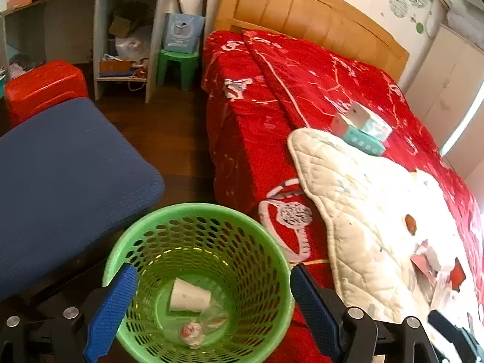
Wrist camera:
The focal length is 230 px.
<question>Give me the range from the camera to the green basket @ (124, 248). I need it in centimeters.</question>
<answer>31</answer>
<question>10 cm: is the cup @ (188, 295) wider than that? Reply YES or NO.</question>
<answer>NO</answer>
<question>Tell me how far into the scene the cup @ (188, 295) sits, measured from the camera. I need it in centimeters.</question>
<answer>44</answer>
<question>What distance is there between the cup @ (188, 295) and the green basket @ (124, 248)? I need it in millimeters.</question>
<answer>195</answer>
